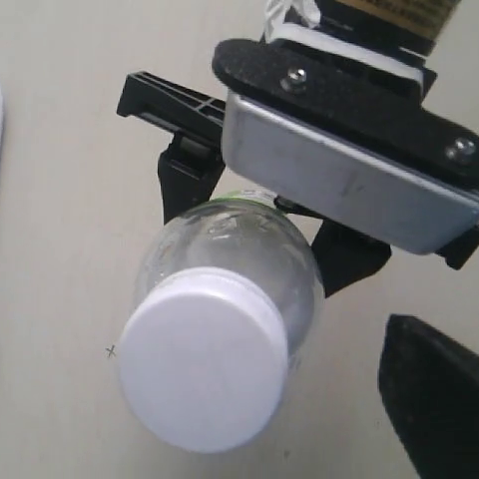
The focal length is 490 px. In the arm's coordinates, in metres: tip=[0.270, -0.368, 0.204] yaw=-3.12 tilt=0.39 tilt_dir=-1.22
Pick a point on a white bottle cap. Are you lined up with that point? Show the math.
White bottle cap: at (203, 362)
Spot straight below the gripper: (195, 348)
Gap right in the image: about 0.003 m
Gap up in the image: about 0.001 m
Image right, in the arm's axes = (cos(yaw), sin(yaw)) = (cos(-3.12), sin(-3.12)) = (-1.000, -0.022)
Image up, in the arm's axes = (-sin(yaw), cos(yaw)) = (0.022, -1.000)
Move = gap right * image right + gap up * image up = 0.003 * (-1.000, -0.022) + 0.001 * (0.022, -1.000) = (-0.003, -0.001) m
Target = tip + move = (0.270, -0.368) + (-0.003, -0.001) = (0.267, -0.369) m
Length of the move = sqrt((-0.003)^2 + (-0.001)^2) = 0.003 m
Lined up (within 0.02 m)? 0.003 < 0.02, so yes
